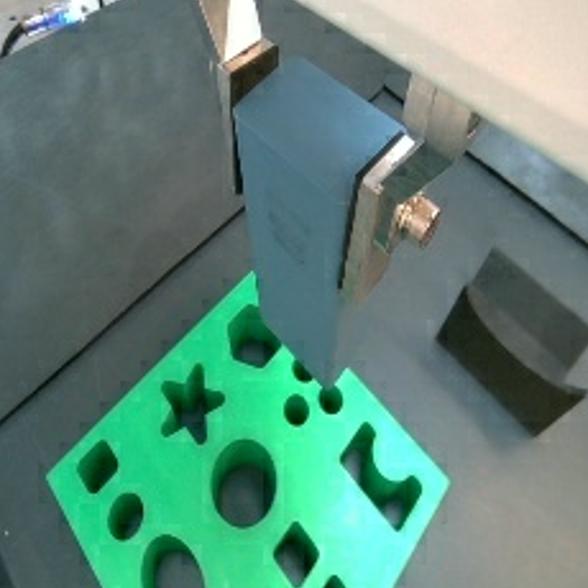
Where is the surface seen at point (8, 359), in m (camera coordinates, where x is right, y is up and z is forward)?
(-0.269, -0.046, 0.363)

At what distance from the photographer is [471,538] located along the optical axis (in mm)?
357

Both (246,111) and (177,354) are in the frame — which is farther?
(177,354)

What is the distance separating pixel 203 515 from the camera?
301 mm

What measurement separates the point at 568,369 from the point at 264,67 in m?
0.444

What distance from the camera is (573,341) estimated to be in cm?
44.3

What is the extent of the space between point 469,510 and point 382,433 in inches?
4.22

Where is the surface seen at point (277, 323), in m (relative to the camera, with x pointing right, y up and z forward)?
(-0.008, -0.011, 0.196)

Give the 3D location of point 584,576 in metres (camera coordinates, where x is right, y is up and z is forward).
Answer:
(0.249, -0.183, 0.351)

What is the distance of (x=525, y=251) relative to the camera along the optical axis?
1.685 feet

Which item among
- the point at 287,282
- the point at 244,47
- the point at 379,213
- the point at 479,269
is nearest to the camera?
the point at 379,213

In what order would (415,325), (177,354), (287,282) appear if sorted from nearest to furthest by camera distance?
(287,282)
(177,354)
(415,325)

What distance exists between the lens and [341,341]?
17.1 centimetres

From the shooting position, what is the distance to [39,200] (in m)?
0.366

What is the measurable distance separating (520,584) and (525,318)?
8.22 inches

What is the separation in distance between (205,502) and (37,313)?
8.70 inches

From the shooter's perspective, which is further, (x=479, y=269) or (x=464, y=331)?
(x=479, y=269)

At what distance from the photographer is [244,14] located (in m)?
0.126

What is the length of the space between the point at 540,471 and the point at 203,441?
0.323 meters

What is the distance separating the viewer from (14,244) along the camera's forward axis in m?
0.357

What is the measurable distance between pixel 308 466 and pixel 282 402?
46mm

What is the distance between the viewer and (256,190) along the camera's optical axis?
5.57 inches

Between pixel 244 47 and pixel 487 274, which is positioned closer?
pixel 244 47
